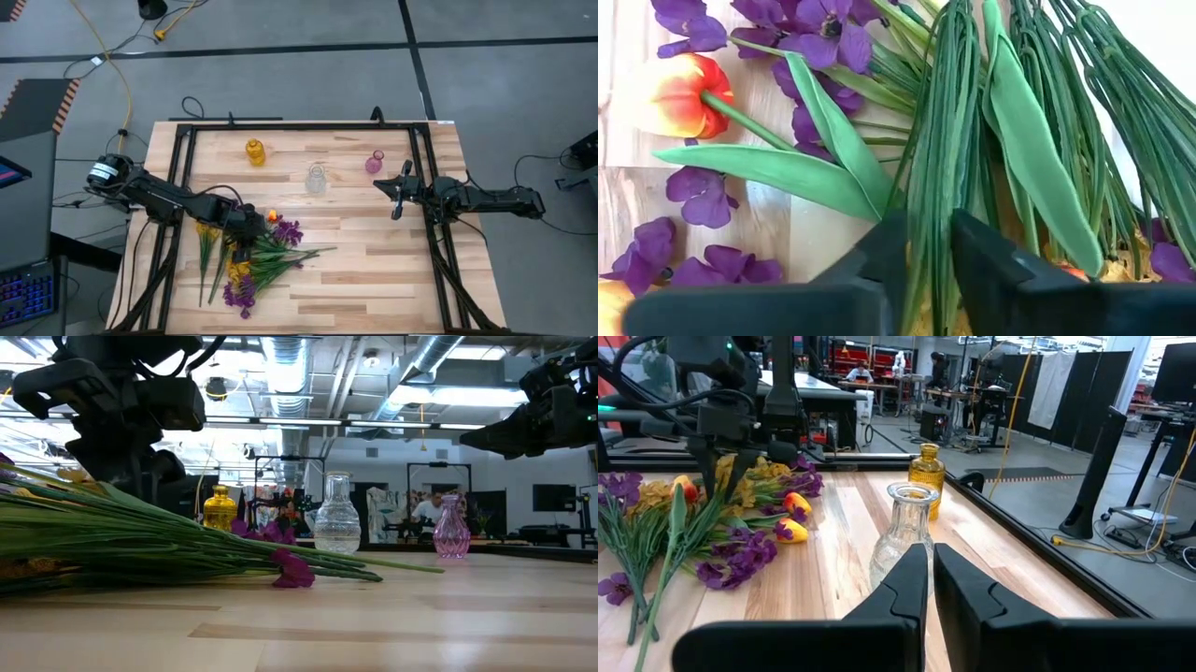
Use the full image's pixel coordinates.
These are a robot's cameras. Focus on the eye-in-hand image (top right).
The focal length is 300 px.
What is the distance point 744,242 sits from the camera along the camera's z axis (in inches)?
5.33

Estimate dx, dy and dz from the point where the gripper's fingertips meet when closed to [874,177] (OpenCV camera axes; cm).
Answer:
(-2.1, -1.7, 1.7)

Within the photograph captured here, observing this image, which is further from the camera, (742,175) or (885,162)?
(885,162)

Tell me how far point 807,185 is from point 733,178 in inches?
1.66

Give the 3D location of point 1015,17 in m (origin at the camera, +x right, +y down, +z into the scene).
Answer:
(0.054, -0.072, 0.140)

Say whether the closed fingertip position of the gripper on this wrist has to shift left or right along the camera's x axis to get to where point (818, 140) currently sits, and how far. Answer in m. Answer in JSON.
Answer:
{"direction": "left", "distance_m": 0.045}

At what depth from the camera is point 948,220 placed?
0.309ft

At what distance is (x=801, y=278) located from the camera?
0.459 ft

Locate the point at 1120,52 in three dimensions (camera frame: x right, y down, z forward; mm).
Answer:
(95, -51, 128)

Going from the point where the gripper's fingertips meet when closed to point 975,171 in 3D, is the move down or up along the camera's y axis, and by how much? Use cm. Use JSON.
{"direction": "up", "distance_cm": 1.9}

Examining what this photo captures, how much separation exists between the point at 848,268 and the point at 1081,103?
0.119 m

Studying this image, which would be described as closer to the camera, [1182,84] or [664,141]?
[664,141]

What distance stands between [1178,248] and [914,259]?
110 mm

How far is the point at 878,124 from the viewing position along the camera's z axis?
0.146 metres

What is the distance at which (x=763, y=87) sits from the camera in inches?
5.54

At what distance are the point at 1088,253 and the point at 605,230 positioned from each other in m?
0.187

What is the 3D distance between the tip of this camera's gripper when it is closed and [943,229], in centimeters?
1.6

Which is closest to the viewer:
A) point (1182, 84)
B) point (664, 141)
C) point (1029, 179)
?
point (1029, 179)

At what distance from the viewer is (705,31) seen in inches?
4.50

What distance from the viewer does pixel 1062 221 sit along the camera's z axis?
100mm

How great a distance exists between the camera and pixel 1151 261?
120mm

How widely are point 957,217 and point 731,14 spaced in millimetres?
136

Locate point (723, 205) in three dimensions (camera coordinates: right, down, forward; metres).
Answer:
(-0.071, 0.014, 0.122)

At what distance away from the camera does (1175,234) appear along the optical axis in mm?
119

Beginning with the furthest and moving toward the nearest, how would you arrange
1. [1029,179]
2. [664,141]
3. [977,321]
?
[664,141] → [1029,179] → [977,321]

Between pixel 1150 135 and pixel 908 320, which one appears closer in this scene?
pixel 908 320

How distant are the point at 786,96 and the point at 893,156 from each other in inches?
2.30
